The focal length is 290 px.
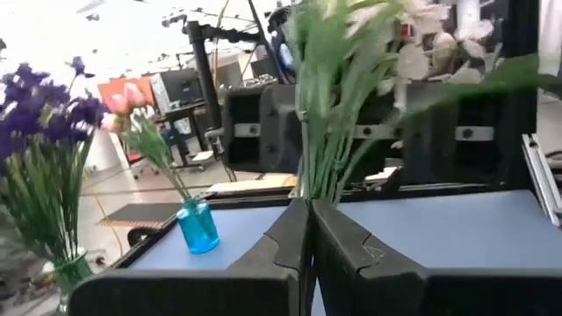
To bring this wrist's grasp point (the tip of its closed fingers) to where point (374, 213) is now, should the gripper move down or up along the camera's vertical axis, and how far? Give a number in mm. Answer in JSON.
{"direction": "down", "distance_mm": 83}

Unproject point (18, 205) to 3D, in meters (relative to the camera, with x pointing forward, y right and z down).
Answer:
(0.311, -0.293, 0.050)

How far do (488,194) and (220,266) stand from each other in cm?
50.5

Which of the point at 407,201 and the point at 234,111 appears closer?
the point at 234,111

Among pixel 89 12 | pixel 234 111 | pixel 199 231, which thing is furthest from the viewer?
pixel 89 12

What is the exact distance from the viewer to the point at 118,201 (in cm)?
382.0

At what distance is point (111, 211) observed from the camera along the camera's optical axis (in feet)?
11.623

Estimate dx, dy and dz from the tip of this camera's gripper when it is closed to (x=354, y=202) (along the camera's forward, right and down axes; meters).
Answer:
(0.502, 0.142, 0.071)

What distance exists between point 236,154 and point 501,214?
47.1 cm

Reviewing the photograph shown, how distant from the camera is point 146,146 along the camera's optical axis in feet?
1.765

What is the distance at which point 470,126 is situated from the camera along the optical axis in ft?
0.572

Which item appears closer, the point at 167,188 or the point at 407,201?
the point at 407,201

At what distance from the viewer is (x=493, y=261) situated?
371 mm

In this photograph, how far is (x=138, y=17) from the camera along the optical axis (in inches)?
168.75

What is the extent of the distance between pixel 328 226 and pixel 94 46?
5404mm

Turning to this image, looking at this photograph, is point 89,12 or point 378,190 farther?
point 89,12

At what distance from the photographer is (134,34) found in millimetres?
4338

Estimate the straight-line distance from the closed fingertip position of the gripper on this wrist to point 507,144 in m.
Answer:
0.143

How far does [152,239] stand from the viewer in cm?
63.4

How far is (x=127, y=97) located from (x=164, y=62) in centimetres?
457.3

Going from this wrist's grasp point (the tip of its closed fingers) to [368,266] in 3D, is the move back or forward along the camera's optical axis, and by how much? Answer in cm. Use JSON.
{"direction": "back", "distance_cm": 5.1}

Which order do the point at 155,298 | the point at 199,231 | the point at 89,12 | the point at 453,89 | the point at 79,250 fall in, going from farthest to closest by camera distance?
the point at 89,12 → the point at 199,231 → the point at 79,250 → the point at 453,89 → the point at 155,298

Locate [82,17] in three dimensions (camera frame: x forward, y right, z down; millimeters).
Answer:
(4161, -2980, -2111)

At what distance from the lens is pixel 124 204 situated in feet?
12.122

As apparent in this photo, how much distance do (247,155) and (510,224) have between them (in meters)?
0.446

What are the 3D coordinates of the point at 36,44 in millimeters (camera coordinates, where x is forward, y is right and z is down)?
(4171, -3660, -1723)

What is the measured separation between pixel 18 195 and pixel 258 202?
46.2 centimetres
